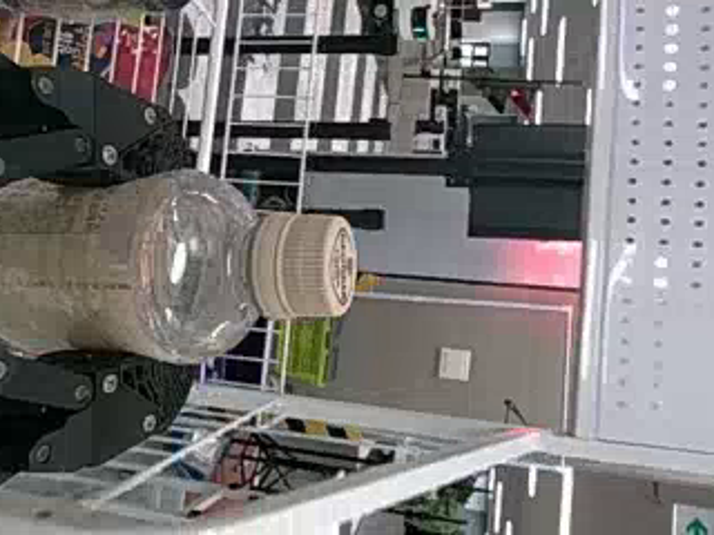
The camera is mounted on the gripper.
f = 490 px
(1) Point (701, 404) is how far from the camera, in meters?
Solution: Close to 0.362 m.
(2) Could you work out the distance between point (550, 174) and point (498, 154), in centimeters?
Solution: Looks like 15.1 cm.
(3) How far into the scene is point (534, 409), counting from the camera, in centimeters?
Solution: Roughly 188.8 cm.
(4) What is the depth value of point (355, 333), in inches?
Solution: Approximately 82.1 in.
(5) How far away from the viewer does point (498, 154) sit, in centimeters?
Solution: It's about 130.8 cm away.
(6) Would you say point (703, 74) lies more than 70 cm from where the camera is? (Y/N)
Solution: N
